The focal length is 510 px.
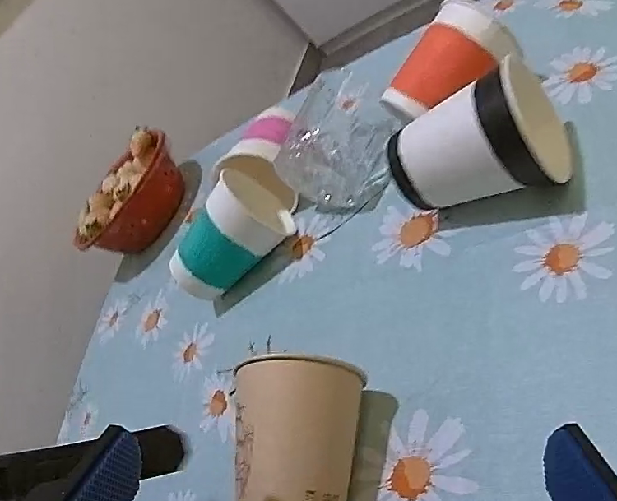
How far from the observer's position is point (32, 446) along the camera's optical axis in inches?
28.23

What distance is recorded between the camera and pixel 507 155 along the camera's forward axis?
0.237m

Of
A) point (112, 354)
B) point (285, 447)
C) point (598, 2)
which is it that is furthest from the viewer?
point (112, 354)

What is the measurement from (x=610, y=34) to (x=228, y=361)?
379 millimetres

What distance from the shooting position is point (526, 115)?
9.00 inches

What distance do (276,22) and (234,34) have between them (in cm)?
25.9

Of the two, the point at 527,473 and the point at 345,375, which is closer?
the point at 527,473

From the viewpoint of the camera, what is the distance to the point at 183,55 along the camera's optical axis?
4.132 ft

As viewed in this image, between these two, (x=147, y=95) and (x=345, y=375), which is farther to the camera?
(x=147, y=95)

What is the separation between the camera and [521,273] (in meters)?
0.247

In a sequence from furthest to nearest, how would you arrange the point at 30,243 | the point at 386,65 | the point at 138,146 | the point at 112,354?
1. the point at 30,243
2. the point at 138,146
3. the point at 112,354
4. the point at 386,65

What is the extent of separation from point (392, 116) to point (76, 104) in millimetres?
861

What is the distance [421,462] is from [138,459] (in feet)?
0.521

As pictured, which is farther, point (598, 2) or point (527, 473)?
point (598, 2)

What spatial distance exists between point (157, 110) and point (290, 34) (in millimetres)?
753

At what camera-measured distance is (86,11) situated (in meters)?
1.037

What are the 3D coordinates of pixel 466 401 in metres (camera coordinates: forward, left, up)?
(0.228, -0.076, -0.072)

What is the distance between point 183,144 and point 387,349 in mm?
1025

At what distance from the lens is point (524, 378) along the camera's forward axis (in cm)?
21.4

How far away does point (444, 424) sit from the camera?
9.03 inches

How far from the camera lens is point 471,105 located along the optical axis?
244 mm

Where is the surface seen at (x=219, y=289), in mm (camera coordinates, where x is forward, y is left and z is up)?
(408, 73, -31)

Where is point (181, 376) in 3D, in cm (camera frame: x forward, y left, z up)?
(41.0, 10.9, -10.5)
